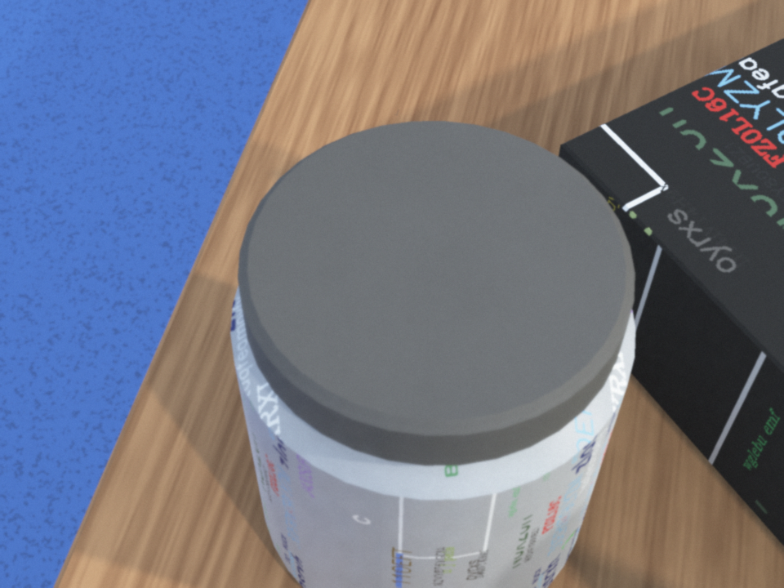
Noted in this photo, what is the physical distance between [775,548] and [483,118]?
0.543ft

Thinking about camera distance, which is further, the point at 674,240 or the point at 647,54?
the point at 647,54

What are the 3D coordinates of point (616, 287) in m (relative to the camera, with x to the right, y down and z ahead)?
(0.042, -0.001, 0.211)

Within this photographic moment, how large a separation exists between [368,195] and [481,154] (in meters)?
0.025

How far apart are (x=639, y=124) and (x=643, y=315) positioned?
50 millimetres

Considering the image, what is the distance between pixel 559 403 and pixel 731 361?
0.088 metres

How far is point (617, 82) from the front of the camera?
1.266 feet

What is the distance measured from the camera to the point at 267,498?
25.5cm

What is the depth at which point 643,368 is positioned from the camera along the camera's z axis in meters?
0.308

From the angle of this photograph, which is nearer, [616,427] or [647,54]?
[616,427]

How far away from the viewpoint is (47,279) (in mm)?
1328

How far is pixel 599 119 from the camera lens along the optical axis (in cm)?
37.6

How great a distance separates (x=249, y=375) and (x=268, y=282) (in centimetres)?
2.1

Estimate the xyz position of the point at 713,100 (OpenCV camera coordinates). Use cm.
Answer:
(8.6, -5.2, 30.4)

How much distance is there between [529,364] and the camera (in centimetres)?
20.1

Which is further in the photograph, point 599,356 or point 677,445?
point 677,445

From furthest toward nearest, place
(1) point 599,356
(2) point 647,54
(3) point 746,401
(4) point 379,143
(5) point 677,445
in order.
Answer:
(2) point 647,54
(5) point 677,445
(3) point 746,401
(4) point 379,143
(1) point 599,356

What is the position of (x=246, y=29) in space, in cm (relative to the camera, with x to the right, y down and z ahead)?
(-20.5, -37.1, 158.9)

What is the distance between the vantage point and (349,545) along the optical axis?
0.760ft

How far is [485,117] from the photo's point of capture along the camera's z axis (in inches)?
14.80

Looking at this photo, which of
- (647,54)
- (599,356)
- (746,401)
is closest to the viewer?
(599,356)

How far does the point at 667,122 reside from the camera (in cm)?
29.9

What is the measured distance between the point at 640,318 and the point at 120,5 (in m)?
1.458
